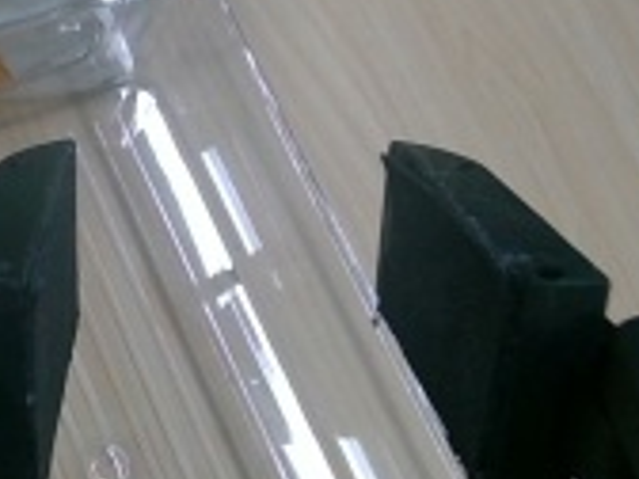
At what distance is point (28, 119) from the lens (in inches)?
11.63

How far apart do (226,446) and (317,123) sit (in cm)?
13.4

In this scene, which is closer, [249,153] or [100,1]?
[100,1]

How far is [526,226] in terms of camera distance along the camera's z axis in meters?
0.08

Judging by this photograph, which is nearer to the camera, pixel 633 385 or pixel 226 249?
pixel 633 385

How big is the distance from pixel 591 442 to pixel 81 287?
23.8 cm

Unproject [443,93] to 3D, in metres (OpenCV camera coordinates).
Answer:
(0.053, -0.065, 0.376)

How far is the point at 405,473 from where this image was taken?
323 millimetres

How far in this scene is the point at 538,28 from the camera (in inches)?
16.06

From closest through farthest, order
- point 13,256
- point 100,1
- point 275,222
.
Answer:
point 13,256 < point 100,1 < point 275,222

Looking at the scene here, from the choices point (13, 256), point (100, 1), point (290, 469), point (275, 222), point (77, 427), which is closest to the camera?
point (13, 256)

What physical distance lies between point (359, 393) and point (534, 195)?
12.3 centimetres

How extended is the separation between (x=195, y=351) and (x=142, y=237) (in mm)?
46

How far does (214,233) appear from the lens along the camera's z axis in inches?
12.41

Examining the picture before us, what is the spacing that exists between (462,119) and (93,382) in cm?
19.6

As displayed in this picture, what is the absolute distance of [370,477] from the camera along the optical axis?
1.040 feet

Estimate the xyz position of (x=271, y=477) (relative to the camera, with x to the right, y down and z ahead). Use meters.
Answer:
(-0.018, 0.083, 0.302)

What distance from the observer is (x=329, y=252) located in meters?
0.33

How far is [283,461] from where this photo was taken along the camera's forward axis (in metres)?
0.30

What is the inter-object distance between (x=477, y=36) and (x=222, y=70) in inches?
5.02

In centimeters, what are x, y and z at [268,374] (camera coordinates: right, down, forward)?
(-2.0, 4.9, 31.0)

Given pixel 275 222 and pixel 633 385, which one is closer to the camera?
pixel 633 385

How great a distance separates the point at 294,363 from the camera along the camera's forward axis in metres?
0.32
